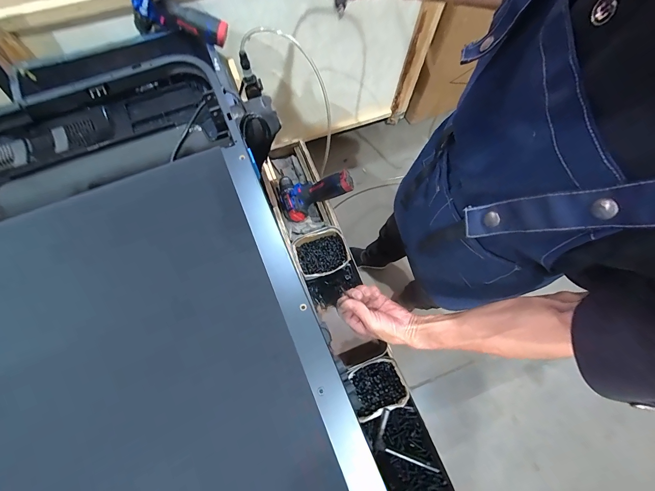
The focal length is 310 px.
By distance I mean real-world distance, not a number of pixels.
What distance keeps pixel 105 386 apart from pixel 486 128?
0.62 meters

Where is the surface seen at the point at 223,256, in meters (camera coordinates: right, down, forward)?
(-0.182, 0.020, 0.546)

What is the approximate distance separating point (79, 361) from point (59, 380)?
0.100ft

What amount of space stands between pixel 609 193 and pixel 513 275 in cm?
28.4

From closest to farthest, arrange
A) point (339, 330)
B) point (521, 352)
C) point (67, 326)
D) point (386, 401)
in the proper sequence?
point (521, 352) → point (67, 326) → point (386, 401) → point (339, 330)

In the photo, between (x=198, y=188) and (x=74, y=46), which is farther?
(x=74, y=46)

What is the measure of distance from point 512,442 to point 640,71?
4.793 ft

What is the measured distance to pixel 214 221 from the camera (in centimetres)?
52.1

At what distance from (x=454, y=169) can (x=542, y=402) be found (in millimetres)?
1258

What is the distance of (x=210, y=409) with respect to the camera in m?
0.50

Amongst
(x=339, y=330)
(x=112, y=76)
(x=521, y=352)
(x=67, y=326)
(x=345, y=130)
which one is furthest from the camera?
(x=345, y=130)

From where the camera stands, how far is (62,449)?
0.42 meters

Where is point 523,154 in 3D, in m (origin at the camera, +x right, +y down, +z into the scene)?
(0.171, -0.079, 0.271)

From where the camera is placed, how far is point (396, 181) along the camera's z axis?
1479mm

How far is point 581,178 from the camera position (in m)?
0.22

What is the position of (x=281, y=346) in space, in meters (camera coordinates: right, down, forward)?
(-0.081, 0.179, 0.554)

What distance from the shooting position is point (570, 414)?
1.25m

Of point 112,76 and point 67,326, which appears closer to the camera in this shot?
point 67,326

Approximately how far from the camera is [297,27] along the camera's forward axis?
94.8 cm

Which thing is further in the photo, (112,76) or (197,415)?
(112,76)

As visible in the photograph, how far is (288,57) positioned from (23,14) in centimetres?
66.1

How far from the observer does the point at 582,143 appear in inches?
8.53

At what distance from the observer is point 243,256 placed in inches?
21.89
